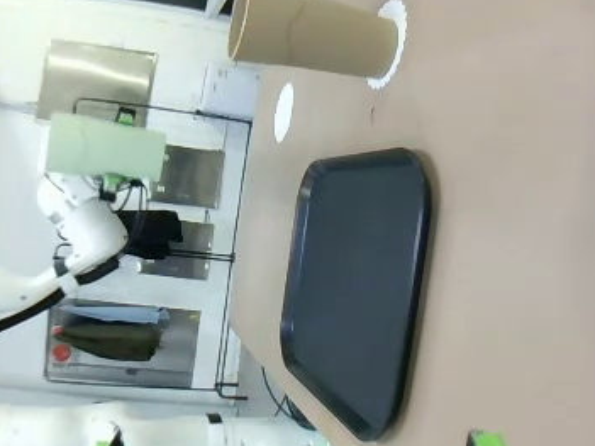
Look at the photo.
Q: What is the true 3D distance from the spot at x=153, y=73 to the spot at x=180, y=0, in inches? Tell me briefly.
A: The distance of the spot at x=153, y=73 from the spot at x=180, y=0 is about 23.5 inches.
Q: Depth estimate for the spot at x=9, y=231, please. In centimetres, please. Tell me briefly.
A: Seen from the camera, the spot at x=9, y=231 lies at a depth of 393.2 centimetres.
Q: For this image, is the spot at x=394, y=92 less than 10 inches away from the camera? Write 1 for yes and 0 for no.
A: 0
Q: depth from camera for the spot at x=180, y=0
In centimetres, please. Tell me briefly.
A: The z-distance from the camera to the spot at x=180, y=0 is 427.6 centimetres.
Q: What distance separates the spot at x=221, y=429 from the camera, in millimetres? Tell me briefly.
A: In this image, the depth of the spot at x=221, y=429 is roughly 1002 millimetres.
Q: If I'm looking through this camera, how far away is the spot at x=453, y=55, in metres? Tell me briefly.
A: The estimated depth of the spot at x=453, y=55 from the camera is 0.488 metres.
